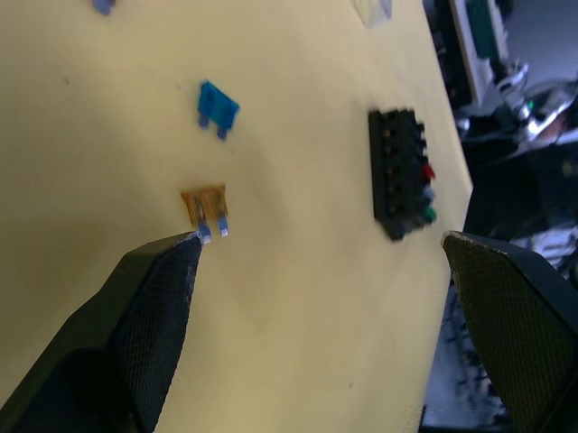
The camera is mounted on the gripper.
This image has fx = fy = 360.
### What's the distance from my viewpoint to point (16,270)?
About 3.3 inches

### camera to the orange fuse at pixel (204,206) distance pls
About 5.2 inches

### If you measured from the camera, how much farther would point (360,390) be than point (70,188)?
About 4.2 inches

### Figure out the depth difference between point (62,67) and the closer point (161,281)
About 1.2 inches

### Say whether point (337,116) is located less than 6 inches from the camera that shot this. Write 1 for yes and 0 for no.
0

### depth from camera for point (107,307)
About 2.4 inches

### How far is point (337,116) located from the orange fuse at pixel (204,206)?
About 5.8 inches

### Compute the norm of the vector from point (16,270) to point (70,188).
About 1.0 inches

